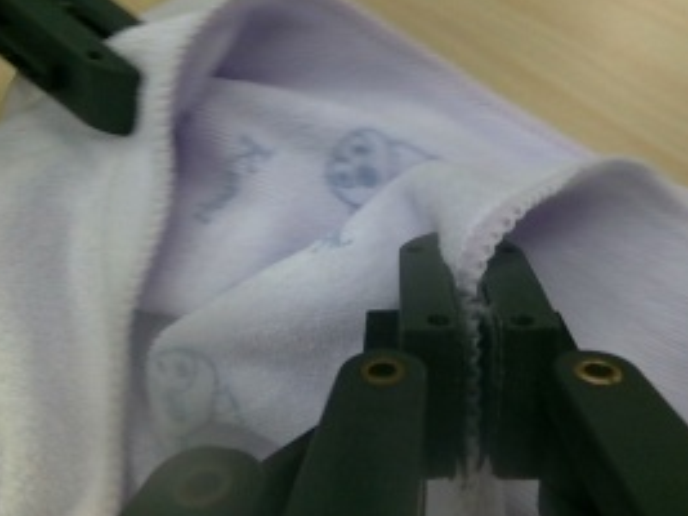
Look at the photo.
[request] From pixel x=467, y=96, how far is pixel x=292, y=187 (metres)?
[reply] 0.075 meters
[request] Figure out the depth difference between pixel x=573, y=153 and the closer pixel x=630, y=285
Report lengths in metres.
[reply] 0.034 meters
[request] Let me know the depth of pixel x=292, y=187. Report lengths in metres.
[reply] 0.174 meters
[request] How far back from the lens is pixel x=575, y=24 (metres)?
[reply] 0.224 meters
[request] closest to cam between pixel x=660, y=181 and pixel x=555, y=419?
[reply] pixel x=555, y=419
